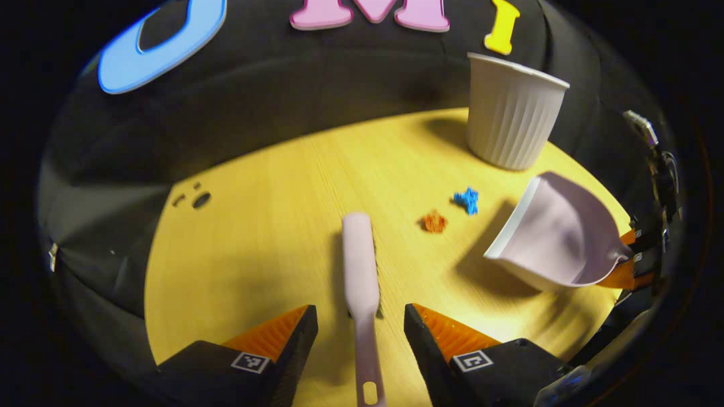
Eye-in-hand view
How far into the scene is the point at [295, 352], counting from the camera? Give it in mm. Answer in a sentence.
The camera is 76 millimetres from the point at [295, 352].

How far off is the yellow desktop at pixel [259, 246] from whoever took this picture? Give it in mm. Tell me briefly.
Roughly 252 millimetres.

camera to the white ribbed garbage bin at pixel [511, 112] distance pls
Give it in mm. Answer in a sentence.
It's 234 millimetres away.

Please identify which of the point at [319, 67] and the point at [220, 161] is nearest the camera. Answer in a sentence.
The point at [319, 67] sits closer.

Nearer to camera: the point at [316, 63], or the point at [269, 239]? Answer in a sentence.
The point at [269, 239] is closest.

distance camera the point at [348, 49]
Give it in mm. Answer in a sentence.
It's roughly 300 millimetres from the lens.

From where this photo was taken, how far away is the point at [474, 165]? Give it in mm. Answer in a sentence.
It's 322 millimetres away.

